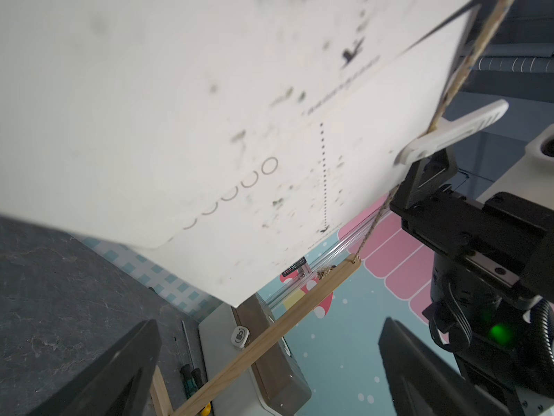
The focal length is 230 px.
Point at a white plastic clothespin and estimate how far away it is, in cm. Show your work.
Location: (451, 132)
Endpoints: (400, 154), (506, 102)
Apparent size = sqrt((506 - 400)^2 + (154 - 102)^2) = 118 px
True size ≈ 6.2 cm
Depth = focal length * true size / apparent size = 230 * 6.2 / 118 = 12.1 cm
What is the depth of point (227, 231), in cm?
9.0
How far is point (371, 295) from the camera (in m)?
0.884
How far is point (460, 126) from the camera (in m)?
0.128
